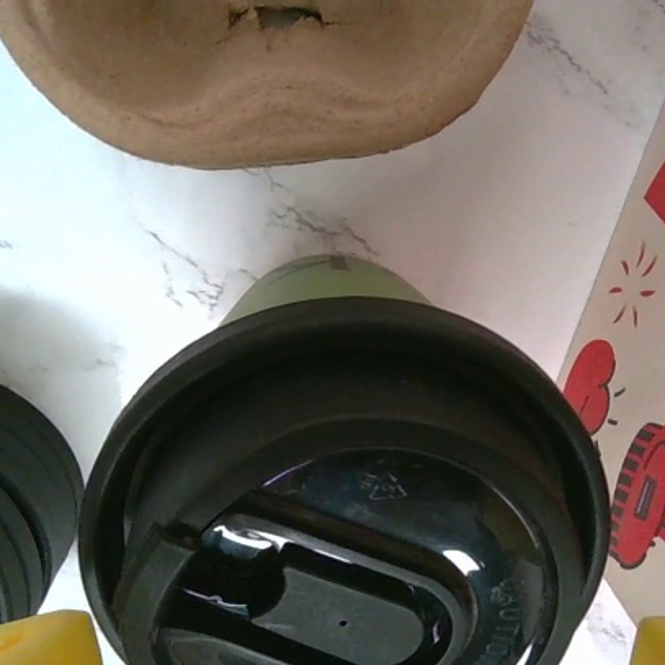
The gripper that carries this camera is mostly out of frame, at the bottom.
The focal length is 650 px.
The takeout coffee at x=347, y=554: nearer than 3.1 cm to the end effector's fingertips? Yes
